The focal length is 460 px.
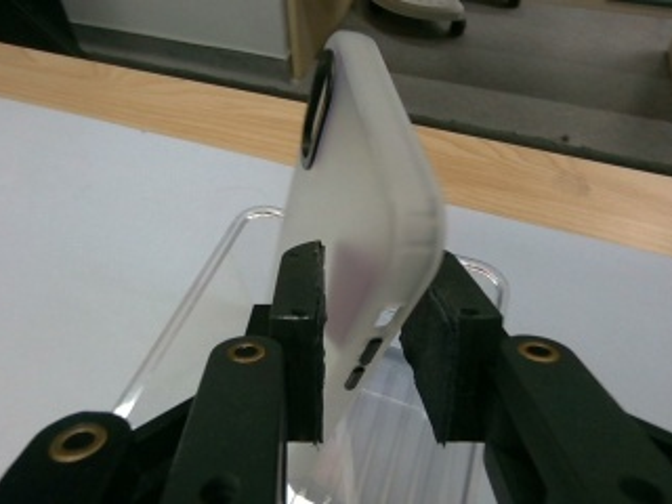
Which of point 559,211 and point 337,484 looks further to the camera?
point 559,211

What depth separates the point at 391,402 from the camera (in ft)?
0.657

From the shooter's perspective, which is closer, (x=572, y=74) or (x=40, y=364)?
(x=40, y=364)

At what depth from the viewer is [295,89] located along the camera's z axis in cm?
145.7

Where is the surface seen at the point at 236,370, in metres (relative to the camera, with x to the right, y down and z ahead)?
(-0.014, 0.017, 0.065)

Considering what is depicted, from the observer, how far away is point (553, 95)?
1.421 metres

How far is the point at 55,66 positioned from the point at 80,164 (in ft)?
0.613

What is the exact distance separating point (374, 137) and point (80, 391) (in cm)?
18.9

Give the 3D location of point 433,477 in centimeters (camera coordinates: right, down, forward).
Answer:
(3.9, 9.0, 18.2)

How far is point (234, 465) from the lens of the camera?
4.9 centimetres

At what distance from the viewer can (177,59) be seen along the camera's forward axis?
150.9 centimetres

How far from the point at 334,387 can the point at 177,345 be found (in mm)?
146

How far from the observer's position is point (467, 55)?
5.125 ft

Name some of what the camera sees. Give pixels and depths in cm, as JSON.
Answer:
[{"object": "phone case", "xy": [358, 198], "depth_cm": 9.5}]

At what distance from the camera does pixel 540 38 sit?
1.636m

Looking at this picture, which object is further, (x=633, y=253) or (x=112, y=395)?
(x=633, y=253)

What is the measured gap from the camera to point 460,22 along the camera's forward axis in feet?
5.282

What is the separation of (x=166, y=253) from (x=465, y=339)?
21.3 cm
